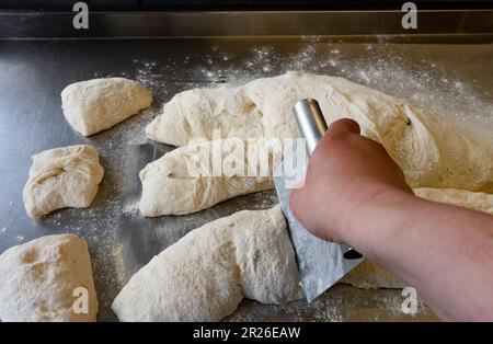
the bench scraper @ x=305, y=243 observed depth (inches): 23
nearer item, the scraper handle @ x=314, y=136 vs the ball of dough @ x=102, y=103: scraper handle
